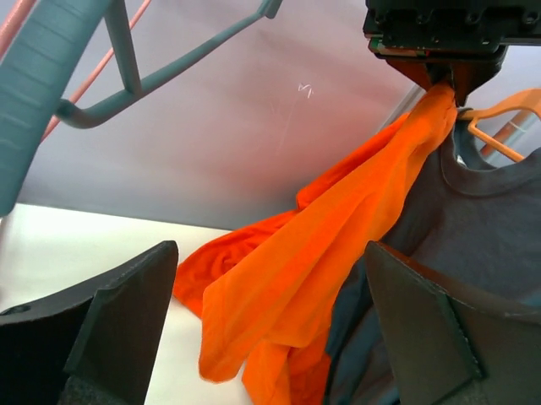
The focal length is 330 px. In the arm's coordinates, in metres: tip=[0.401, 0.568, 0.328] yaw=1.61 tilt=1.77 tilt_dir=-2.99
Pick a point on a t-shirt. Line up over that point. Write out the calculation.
T-shirt: at (468, 224)
Where the gripper would land: below the image
Offset right in the image ≈ 0.232 m
Offset up in the image ≈ 0.153 m
Image right, in the arm's axes = (cos(yaw), sin(yaw)) = (cos(1.61), sin(1.61)) = (-0.039, 0.999)
Image up, in the arm's axes = (-sin(yaw), cos(yaw)) = (-0.999, -0.039)
Move = offset right · image right + offset up · image up = 0.232 · (-0.039, 0.999) + 0.153 · (-0.999, -0.039) = (-0.162, 0.226) m
Goal = tip + move = (0.401, 0.568) + (-0.162, 0.226) = (0.239, 0.794) m
Length of the move = √((-0.162)² + 0.226²) = 0.278 m
Lined up to begin with (within 0.02 m)? 0.278 ≥ 0.02, so no
